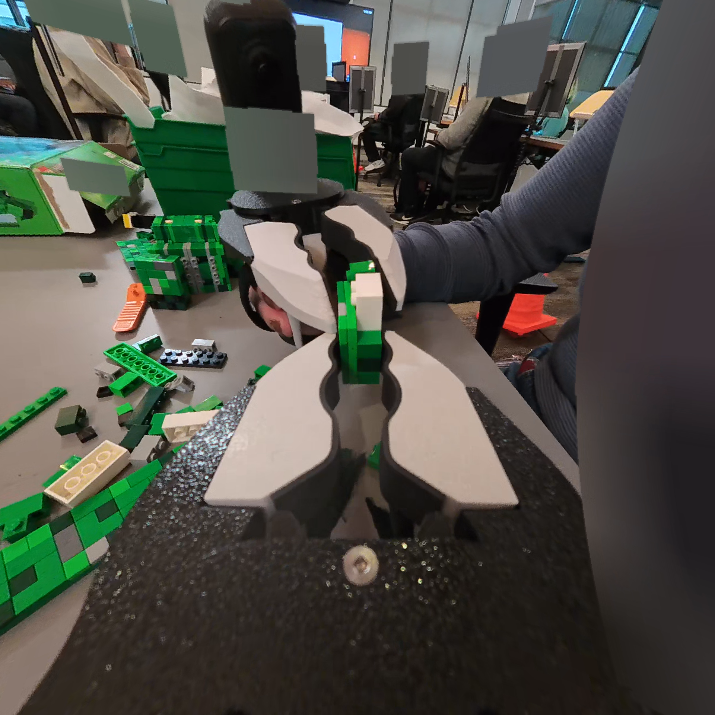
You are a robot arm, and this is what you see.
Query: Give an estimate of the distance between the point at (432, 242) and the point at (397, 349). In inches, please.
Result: Roughly 9.8 inches.
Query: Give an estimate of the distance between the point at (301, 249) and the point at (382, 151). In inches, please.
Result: Roughly 201.3 inches.
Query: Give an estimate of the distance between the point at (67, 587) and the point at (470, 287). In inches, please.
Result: Roughly 15.3 inches.
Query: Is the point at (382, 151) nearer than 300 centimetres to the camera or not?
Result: No.
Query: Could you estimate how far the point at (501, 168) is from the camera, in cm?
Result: Roughly 229.3 centimetres.
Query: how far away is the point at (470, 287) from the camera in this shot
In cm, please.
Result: Roughly 35.5 centimetres.
